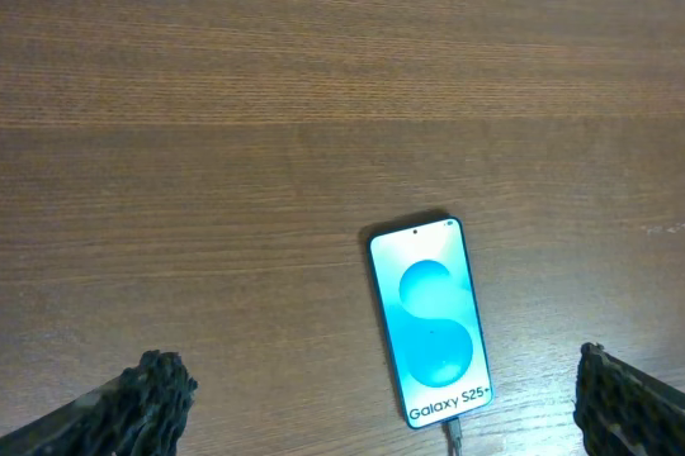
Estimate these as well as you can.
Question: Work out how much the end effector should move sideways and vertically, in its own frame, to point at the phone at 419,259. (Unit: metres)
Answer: right by 0.026 metres, down by 0.085 metres

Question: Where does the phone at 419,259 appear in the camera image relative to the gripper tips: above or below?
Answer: above

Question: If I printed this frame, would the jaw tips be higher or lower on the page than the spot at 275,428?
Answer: higher

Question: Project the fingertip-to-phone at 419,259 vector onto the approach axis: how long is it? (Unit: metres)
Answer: 0.199 metres

